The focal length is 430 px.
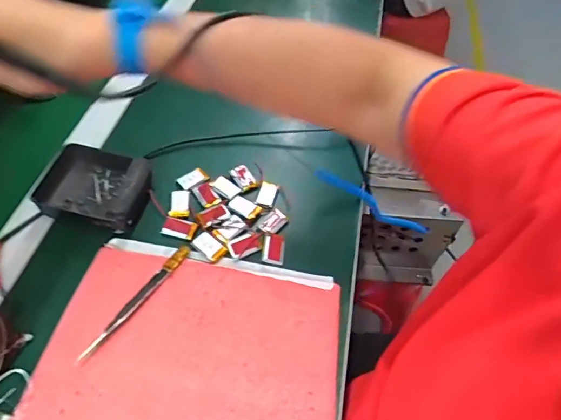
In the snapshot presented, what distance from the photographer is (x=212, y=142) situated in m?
0.502

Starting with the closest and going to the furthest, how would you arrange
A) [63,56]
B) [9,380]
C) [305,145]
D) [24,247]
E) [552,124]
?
[552,124] < [63,56] < [9,380] < [24,247] < [305,145]

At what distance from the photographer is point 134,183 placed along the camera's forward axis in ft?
1.374

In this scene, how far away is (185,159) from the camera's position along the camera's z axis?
501 millimetres

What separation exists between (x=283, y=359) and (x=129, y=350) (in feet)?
0.405

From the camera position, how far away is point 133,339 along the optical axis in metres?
0.348

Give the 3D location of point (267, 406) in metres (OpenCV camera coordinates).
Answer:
(-0.010, 0.150, 0.329)

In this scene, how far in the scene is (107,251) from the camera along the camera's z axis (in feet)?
1.318

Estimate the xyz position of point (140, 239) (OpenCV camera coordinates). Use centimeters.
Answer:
(-13.5, 2.9, 41.8)

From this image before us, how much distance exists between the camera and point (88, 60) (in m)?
0.299

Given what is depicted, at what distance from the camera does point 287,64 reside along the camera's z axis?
0.322 meters

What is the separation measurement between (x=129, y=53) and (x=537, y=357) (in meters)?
0.308

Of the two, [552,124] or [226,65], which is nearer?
[552,124]

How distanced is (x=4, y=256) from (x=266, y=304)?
0.243 m

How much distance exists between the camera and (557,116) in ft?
0.757

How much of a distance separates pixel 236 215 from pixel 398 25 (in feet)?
3.534

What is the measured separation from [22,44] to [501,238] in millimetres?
324

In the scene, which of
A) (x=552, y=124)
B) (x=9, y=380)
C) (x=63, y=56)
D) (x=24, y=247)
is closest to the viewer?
(x=552, y=124)

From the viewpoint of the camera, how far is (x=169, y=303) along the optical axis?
0.368 m

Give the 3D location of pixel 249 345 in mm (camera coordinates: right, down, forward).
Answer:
(-25, 111, 355)

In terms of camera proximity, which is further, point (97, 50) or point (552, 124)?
point (97, 50)

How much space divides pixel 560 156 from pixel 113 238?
1.204 feet

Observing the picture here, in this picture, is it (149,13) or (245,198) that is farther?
(245,198)
